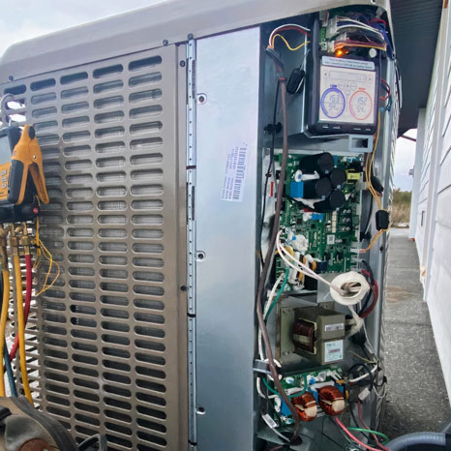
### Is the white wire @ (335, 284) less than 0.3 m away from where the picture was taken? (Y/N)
N

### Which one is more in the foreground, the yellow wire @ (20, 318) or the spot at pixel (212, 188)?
the spot at pixel (212, 188)

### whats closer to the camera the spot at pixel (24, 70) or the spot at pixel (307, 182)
the spot at pixel (307, 182)

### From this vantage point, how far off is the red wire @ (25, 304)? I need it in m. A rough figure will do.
1.00 m

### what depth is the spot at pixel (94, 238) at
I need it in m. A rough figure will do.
0.92 m

